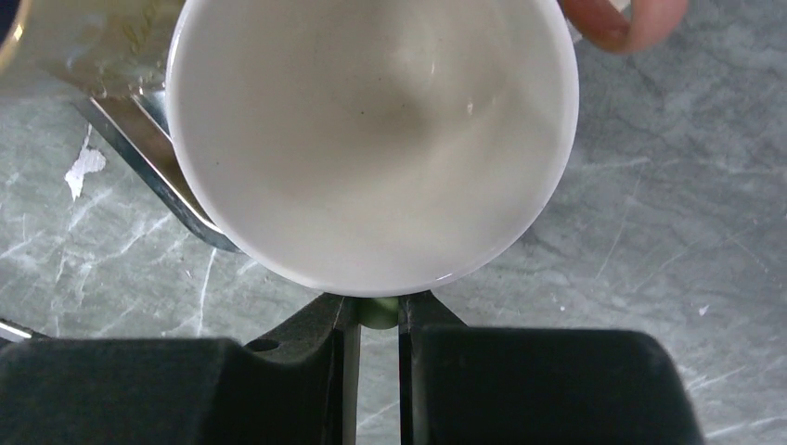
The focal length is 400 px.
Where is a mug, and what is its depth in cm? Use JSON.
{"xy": [372, 115], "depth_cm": 12.7}
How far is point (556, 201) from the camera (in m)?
0.207
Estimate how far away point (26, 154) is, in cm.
21.0
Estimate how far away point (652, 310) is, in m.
0.228
